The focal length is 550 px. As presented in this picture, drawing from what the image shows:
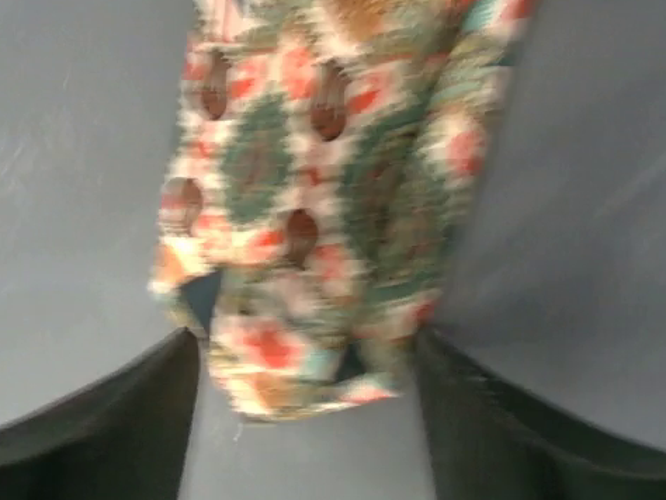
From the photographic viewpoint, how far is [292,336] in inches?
5.28

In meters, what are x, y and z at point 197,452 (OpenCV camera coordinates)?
(-0.049, 0.073, 0.195)

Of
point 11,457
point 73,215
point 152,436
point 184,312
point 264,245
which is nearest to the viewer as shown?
point 11,457

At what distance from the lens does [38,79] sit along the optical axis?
159mm

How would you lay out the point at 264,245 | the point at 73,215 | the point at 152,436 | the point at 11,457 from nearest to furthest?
the point at 11,457, the point at 152,436, the point at 264,245, the point at 73,215

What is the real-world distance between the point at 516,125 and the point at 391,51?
0.114ft

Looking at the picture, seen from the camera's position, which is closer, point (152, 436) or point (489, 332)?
point (152, 436)

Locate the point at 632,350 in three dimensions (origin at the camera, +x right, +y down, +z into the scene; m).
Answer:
(0.072, 0.024, 0.133)

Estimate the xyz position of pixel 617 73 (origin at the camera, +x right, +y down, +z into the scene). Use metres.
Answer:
(0.058, -0.036, 0.113)

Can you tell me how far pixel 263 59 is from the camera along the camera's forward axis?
0.116m

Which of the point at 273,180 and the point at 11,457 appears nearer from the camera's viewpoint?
the point at 11,457

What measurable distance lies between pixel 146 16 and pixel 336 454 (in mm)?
139

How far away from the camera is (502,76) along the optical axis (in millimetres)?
120

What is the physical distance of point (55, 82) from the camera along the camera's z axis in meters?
0.158

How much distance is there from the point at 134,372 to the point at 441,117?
3.22 inches

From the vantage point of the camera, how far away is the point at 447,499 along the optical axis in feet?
0.378

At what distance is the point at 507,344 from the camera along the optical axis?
142 mm

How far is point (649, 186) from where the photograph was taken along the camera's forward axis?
11.9 centimetres

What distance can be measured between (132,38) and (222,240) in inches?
2.42

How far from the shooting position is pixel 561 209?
0.415 ft

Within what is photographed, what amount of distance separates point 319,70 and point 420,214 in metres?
0.039

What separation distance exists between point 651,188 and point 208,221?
100 millimetres

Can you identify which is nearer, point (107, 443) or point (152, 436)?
point (107, 443)
